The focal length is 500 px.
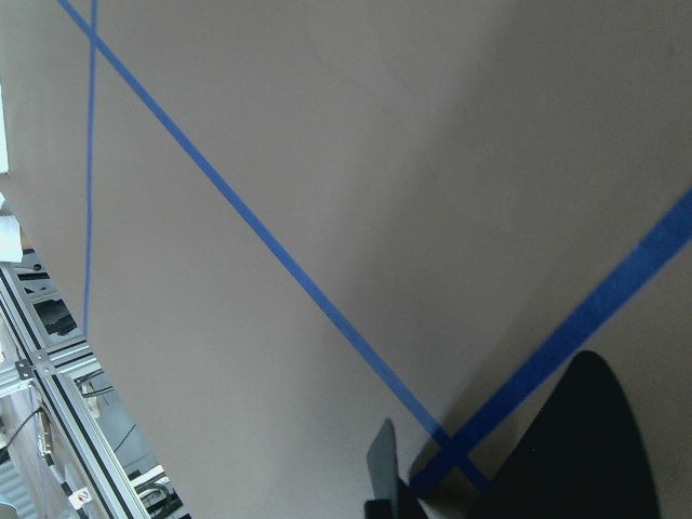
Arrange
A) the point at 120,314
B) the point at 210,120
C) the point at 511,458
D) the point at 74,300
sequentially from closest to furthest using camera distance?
the point at 511,458, the point at 210,120, the point at 120,314, the point at 74,300

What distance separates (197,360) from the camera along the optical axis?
1.453 ft

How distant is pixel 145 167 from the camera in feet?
1.356

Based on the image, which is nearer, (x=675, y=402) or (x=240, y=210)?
(x=675, y=402)

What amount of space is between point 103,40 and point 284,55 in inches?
9.10

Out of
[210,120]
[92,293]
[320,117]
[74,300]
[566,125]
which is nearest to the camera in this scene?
[566,125]

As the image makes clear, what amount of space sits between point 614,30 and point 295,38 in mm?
151

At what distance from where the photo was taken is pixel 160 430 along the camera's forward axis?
1.842 ft

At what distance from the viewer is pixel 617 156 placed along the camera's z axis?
6.52 inches

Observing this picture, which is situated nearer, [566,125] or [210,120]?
[566,125]

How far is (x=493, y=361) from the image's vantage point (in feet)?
0.728

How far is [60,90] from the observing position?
0.501 meters

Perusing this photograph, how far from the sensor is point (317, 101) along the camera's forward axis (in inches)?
9.99

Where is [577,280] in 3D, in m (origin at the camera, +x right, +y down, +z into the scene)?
(0.087, 0.009, 0.186)

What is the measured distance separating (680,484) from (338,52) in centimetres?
22.6

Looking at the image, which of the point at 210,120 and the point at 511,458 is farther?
the point at 210,120

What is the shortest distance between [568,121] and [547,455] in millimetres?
126

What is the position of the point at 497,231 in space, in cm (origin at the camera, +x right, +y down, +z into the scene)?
(6.2, -1.1, 20.3)

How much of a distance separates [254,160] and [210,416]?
26.3 centimetres

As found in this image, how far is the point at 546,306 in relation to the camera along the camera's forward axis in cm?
19.8

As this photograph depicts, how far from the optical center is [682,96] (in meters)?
0.149

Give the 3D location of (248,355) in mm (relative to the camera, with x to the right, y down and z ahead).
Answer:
(-74, 73, 375)

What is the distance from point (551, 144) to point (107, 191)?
43.2 centimetres
